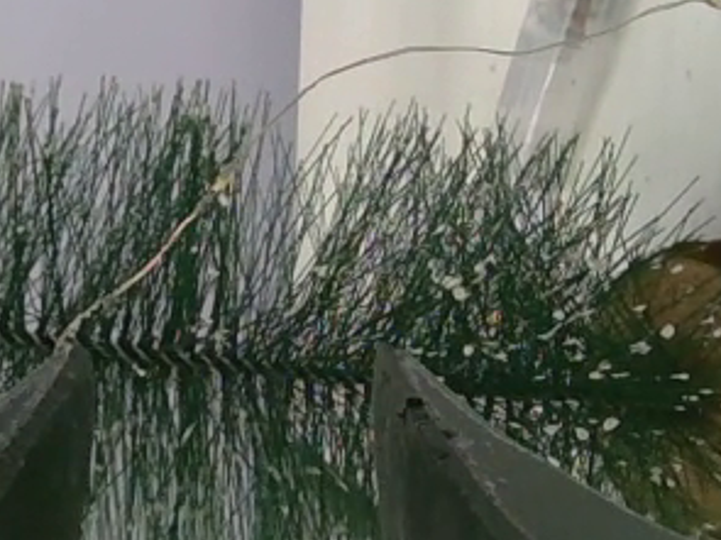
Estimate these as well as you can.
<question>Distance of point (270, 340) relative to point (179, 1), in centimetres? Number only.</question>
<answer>57.8</answer>
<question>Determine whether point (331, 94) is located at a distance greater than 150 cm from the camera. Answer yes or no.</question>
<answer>no</answer>
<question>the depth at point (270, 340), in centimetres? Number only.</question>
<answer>19.2</answer>
